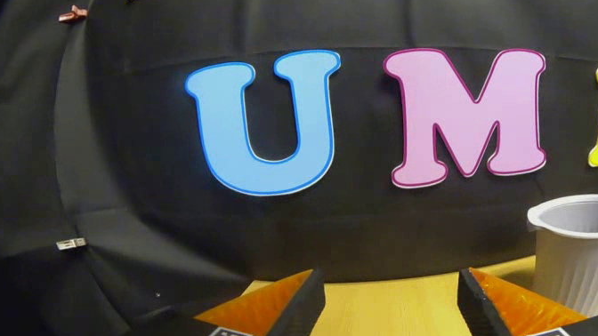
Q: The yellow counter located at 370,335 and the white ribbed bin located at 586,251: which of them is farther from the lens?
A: the yellow counter
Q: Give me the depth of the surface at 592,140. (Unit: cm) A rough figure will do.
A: roughly 42 centimeters
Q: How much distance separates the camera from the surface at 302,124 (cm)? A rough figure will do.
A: roughly 59 centimeters
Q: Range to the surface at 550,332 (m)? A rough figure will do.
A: roughly 0.05 meters
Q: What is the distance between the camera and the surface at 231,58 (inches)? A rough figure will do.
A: roughly 23 inches
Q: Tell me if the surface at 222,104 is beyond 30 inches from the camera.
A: no
